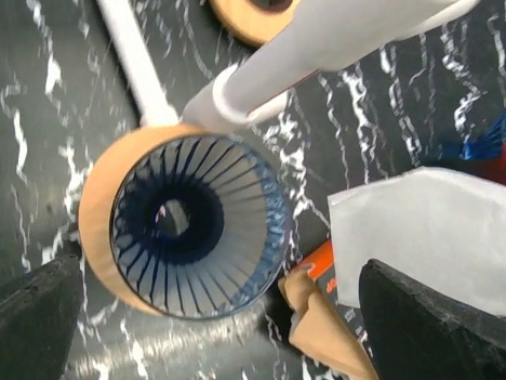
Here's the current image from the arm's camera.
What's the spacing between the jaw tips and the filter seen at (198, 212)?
15.6 cm
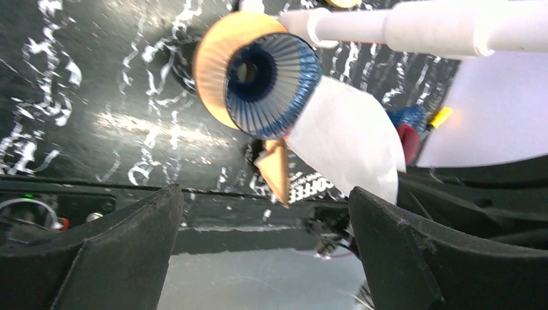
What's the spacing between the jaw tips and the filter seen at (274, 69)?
18.6 cm
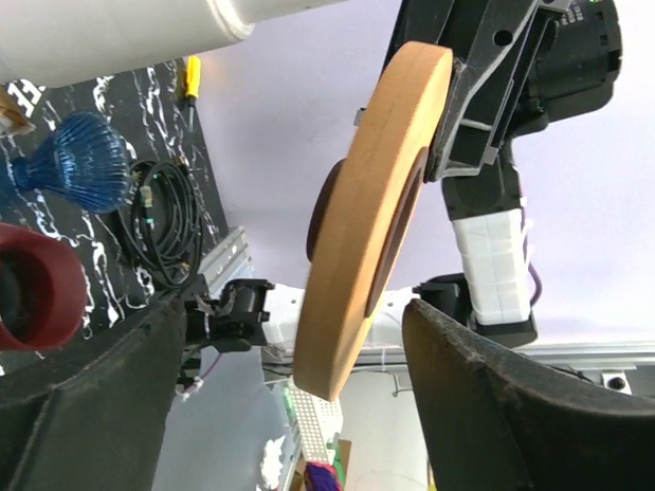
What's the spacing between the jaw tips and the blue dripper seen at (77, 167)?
33.6 cm
